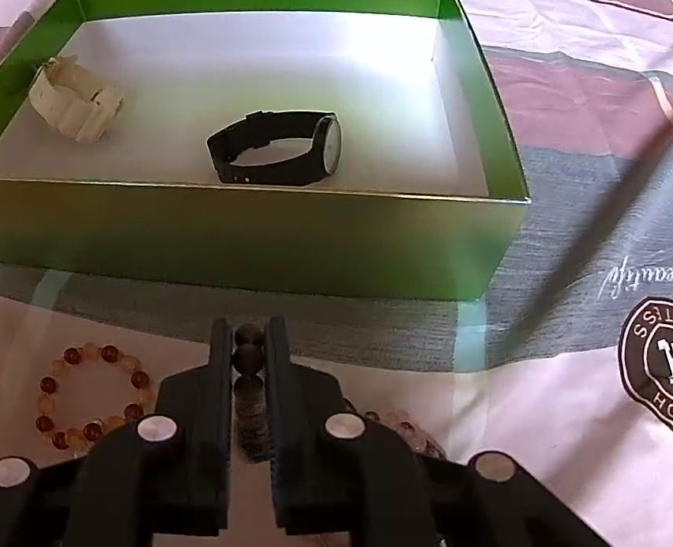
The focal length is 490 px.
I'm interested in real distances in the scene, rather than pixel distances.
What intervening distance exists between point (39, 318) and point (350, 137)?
205 millimetres

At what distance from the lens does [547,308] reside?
0.722 feet

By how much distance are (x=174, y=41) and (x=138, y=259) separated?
19.9 cm

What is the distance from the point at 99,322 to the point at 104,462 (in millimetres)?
166

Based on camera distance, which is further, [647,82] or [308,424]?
[647,82]

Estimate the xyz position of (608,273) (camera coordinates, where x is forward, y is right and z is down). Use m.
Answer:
(0.227, 0.143, 0.005)

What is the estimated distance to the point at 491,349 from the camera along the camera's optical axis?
8.59 inches

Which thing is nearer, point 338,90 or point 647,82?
point 338,90

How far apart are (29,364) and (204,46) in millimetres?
254

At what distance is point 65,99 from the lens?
232 millimetres

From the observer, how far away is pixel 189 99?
30.3 cm

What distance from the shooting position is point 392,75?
32.4cm

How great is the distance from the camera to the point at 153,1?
290mm

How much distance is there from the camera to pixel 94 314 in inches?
8.47

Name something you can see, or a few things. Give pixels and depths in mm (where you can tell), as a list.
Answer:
- green box [226,239]: 195 mm
- dark brown bead strand [250,355]
- black watch [277,149]
- amber bead bracelet [93,394]
- white watch [76,107]: 238 mm

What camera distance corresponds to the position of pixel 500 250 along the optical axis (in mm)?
196

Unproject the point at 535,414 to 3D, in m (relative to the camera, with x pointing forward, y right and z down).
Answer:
(0.201, 0.091, 0.065)

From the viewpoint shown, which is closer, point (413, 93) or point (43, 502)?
point (43, 502)
